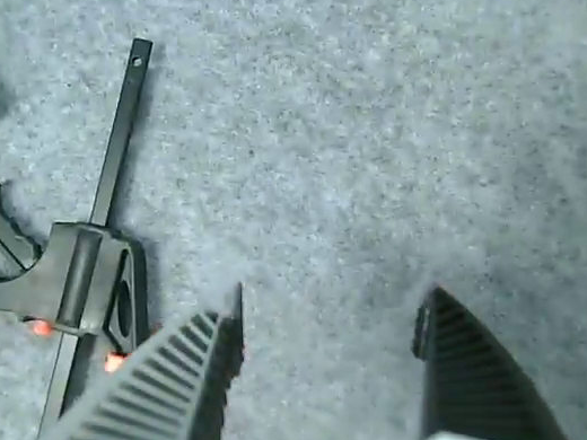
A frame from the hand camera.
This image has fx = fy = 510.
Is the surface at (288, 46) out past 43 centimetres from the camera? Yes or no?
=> No
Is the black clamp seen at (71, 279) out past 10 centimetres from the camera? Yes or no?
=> Yes
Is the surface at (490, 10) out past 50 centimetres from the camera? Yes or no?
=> No
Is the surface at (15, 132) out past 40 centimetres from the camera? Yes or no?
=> No
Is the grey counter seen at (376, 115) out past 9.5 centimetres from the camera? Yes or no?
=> Yes
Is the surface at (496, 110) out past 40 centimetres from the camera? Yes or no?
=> No
